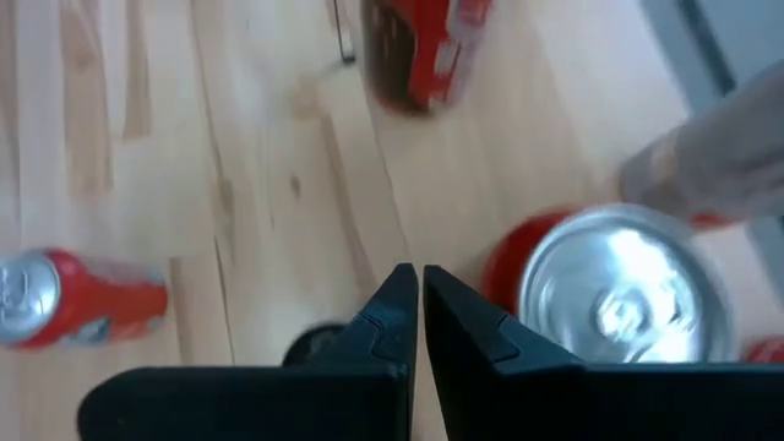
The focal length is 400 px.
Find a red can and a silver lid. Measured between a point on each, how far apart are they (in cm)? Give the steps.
Red can: pixel (77, 299), depth ≈ 25.0 cm
Silver lid: pixel (28, 275), depth ≈ 24.0 cm
Gap across the image ≈ 2.8 cm
Depth gap = 25.0 - 24.0 = 1.0 cm
Straight-line distance = sqrt(gap across the image^2 + depth gap^2) = sqrt(2.8^2 + 1.0^2) = 3.0 cm
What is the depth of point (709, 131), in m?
0.17
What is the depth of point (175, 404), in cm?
3.4
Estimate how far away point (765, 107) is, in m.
0.14
